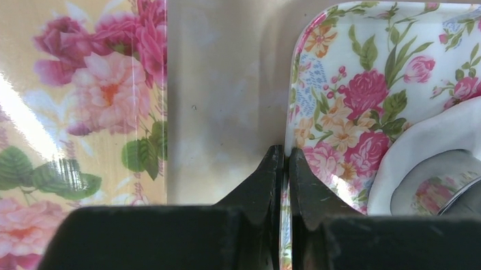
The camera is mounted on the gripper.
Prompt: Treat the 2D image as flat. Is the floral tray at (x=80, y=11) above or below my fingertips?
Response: Above

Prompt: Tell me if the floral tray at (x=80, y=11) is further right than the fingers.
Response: No

